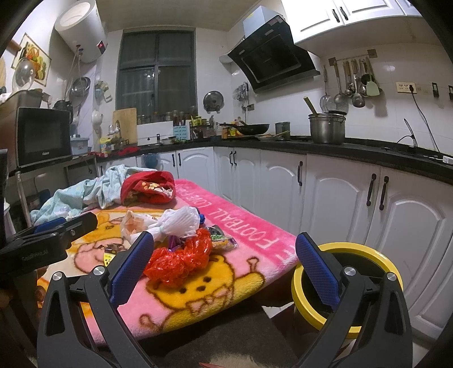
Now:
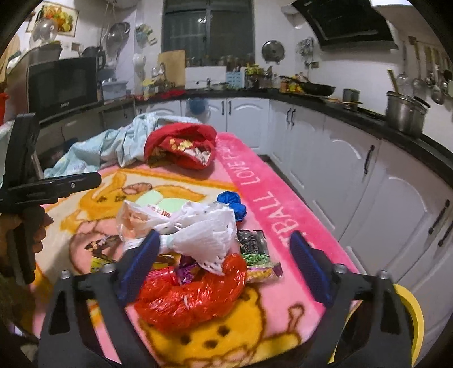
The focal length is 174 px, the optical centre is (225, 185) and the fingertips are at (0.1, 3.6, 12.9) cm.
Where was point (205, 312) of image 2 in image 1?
[192, 262]
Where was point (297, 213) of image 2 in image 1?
[241, 215]
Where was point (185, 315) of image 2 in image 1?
[179, 263]
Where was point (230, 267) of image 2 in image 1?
[201, 232]
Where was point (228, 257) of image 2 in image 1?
[198, 229]
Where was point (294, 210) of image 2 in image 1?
[239, 215]
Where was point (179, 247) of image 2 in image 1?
[167, 229]
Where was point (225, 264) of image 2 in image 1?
[197, 232]
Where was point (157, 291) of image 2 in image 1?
[159, 254]
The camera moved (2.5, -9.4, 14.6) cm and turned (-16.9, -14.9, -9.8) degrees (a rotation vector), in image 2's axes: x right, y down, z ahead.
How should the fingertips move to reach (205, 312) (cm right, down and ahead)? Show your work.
Match in image 1: (192, 262)
Lens distortion: too large to triangulate
Depth ≈ 14.6 cm
Right of the camera ≈ -2.0 cm
Down from the camera ≈ 13.2 cm
From the fingertips = (right, down, depth) − fingertips = (-2.0, 13.2, 14.6) − (0.1, 3.6, 12.9) = (-2.1, 9.6, 1.7) cm
Would the fingertips close on that exact spot? no
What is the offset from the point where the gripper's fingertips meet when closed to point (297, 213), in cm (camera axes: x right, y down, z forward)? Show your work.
Match in image 1: (241, 215)
Lens distortion: small
With the camera's turn undone = (241, 215) rotated by (16.9, 14.9, 9.8) degrees = (287, 170)
Shift in y = 170 − 213 = -43 px
Pixels from centre = 170 − 185 = -15 px
Depth = (focal length × move down − pixels from centre × move ahead) / shift = (174 × (-9.4) − (-15) × 14.6) / (-43) = (-1635.6 − (-219)) / (-43) = -1416.6 / (-43) = 32.9 cm
Right of the camera ≈ 14.7 cm
Down from the camera ≈ 5.6 cm
From the fingertips = (right, down, depth) − fingertips = (14.7, 5.6, 32.9) − (0.1, 3.6, 12.9) = (14.6, 2.0, 20.0) cm
Would the fingertips close on that exact spot? no
